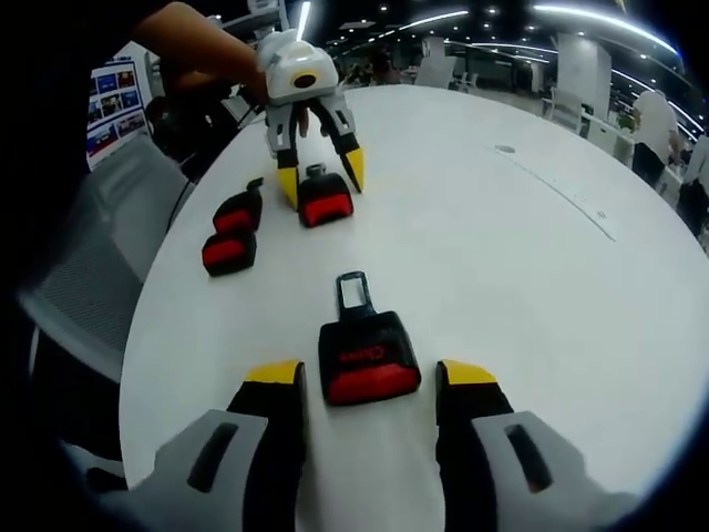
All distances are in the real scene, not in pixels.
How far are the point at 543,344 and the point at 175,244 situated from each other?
1.469ft

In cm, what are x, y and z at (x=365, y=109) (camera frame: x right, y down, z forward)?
(1.0, -52.5, 67.6)

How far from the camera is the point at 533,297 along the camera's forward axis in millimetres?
141

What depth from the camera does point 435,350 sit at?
13.2 centimetres

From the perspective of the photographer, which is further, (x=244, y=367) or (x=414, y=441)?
(x=244, y=367)

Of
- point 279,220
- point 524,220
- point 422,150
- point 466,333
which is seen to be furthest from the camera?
point 422,150

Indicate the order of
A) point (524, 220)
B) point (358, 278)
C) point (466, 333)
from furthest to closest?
point (524, 220) → point (358, 278) → point (466, 333)

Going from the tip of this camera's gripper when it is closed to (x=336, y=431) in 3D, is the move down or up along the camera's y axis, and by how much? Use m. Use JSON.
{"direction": "down", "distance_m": 0.033}

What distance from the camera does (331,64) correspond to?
0.17 m

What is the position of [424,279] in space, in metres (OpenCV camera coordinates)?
(0.047, 0.012, 0.170)

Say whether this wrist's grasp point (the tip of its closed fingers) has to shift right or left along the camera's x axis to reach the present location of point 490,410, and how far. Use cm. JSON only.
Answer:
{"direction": "right", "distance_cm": 4.1}

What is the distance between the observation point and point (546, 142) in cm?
37.6

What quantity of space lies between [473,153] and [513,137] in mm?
191

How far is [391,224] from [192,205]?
39.8 centimetres

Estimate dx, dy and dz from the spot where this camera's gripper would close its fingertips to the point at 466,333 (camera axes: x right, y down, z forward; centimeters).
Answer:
(6.4, -1.7, 1.1)

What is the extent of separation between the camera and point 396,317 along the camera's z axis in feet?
0.41

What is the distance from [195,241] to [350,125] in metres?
0.26

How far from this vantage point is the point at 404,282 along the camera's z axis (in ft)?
0.56

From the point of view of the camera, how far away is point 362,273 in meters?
0.18

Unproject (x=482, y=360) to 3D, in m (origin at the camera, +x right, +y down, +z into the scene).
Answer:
(0.074, 0.060, 0.121)

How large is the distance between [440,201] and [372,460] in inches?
9.41

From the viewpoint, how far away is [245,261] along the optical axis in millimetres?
197

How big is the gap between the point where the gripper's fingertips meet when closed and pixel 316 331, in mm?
48

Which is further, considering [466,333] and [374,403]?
[466,333]

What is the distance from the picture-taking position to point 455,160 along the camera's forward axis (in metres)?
0.31

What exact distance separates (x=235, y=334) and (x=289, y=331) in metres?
0.05

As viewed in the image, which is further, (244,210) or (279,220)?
(279,220)
